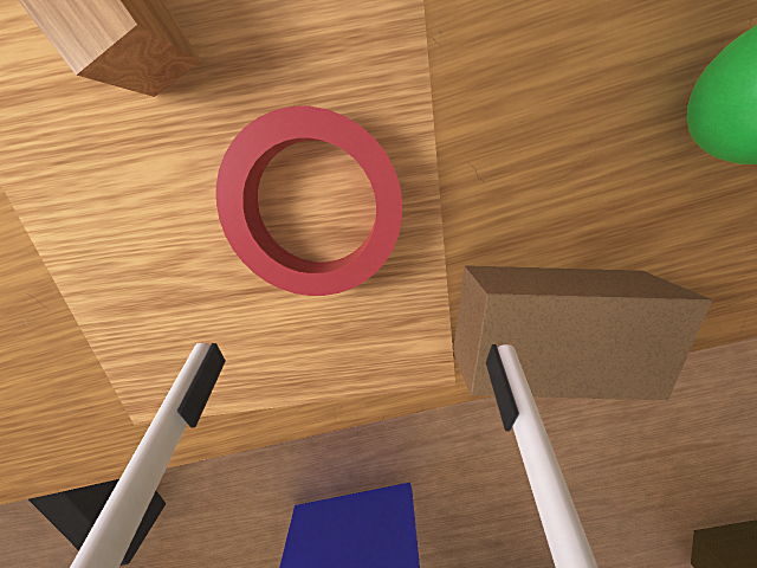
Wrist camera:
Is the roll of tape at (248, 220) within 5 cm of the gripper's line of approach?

Nope.

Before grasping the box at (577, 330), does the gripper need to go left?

Nope.

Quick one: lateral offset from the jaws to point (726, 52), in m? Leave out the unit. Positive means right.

+0.171

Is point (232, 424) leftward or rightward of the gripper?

left

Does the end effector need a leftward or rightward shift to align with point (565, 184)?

right

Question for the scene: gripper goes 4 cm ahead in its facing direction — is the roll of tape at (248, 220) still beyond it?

Yep.

